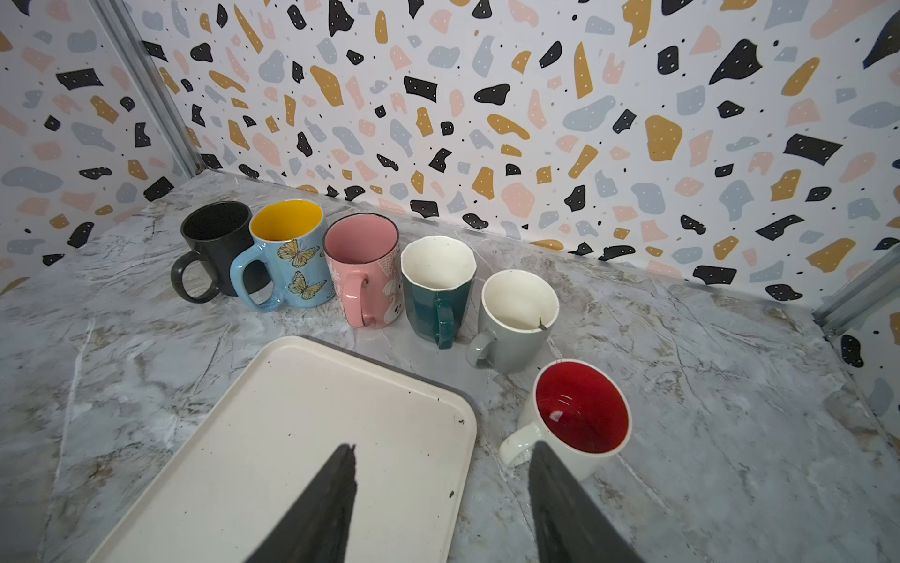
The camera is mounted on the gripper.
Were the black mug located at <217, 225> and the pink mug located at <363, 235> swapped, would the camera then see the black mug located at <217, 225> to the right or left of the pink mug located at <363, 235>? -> right
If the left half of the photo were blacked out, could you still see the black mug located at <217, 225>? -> no
